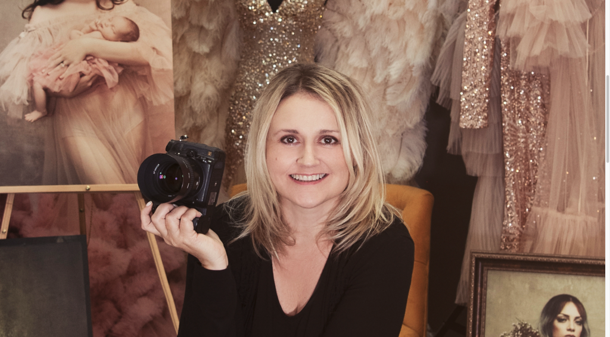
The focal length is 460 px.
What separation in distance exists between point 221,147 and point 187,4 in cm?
55

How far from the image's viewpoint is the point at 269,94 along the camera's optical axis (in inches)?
42.5

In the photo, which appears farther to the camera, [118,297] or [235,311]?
[118,297]

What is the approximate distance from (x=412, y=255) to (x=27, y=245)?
41.8 inches

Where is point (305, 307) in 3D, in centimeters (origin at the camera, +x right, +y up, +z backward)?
(0, -30, -100)

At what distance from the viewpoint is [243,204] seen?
1.28 metres

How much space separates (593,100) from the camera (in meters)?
1.25

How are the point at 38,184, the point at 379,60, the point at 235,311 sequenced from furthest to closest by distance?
the point at 379,60
the point at 38,184
the point at 235,311

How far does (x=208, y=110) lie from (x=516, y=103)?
3.52 ft

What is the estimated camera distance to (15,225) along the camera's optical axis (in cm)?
159

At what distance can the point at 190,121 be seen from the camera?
176cm

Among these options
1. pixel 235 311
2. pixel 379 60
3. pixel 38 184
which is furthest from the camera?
pixel 379 60

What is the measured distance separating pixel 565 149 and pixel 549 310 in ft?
1.47

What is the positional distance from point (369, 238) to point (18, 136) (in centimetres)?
104

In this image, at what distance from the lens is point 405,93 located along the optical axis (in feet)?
5.35

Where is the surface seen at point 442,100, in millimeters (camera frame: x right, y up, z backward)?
(470, 231, -1574)

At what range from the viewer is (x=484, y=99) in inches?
54.7

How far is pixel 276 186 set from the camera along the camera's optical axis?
43.0 inches

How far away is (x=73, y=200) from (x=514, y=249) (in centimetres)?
155

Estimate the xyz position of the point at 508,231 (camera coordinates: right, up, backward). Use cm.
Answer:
(62, -19, -141)

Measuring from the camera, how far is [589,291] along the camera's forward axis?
1.20 metres

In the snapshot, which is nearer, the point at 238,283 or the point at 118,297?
the point at 238,283

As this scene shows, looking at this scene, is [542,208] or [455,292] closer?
[542,208]
